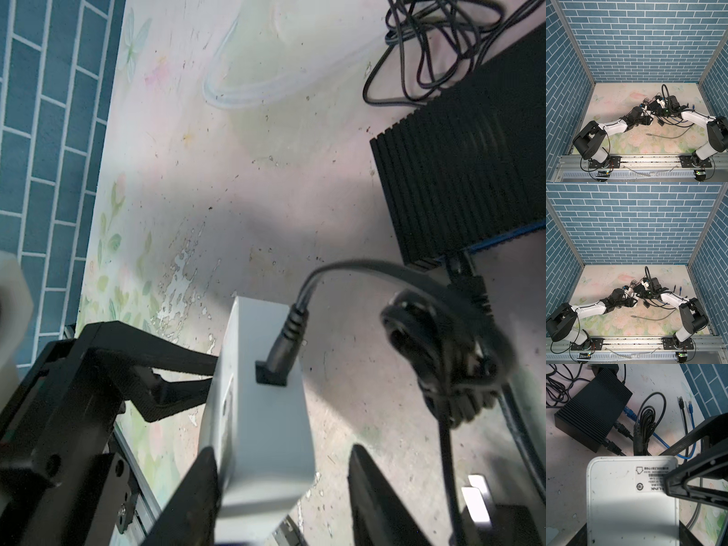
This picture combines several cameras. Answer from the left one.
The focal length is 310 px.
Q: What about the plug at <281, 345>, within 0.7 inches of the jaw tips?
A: no
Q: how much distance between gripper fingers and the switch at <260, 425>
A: around 1.7 centimeters
